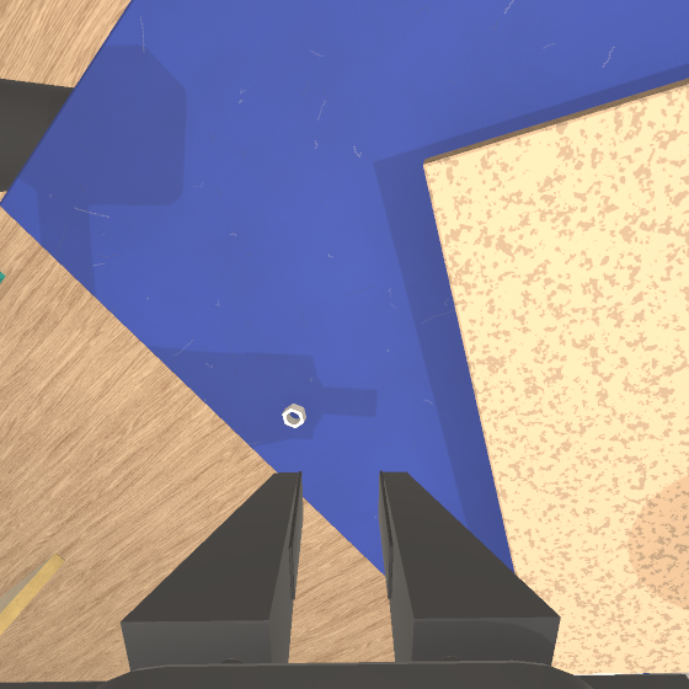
How far is the spot at (484, 190) from where the picture was taken?
[A] 14.2 cm [B] 6.8 cm
A
Distance between the spot at (295, 204) and the nut near (290, 418) please
[A] 5.2 cm [B] 10.1 cm [C] 1.4 cm [D] 2.7 cm
B
Does the spot at (295, 204) lie farther from the camera than the nut near (290, 418)?
[A] No [B] Yes
A
Estimate, in the real 3D scene, the distance from the spot at (324, 373) to the spot at (266, 220).
[A] 4.6 cm [B] 3.0 cm [C] 11.2 cm [D] 7.2 cm
D
How far off is the spot at (31, 454) from whoever took this picture?
[A] 270.7 cm [B] 143.8 cm [C] 76.4 cm
B
depth from camera for the spot at (324, 373)
[A] 22.1 cm [B] 32.6 cm
A
Quick one: depth of the spot at (266, 220)?
[A] 19.7 cm [B] 9.8 cm
A
Tell me the distance from the viewpoint to the spot at (490, 287).
[A] 7.0 cm [B] 15.4 cm
B
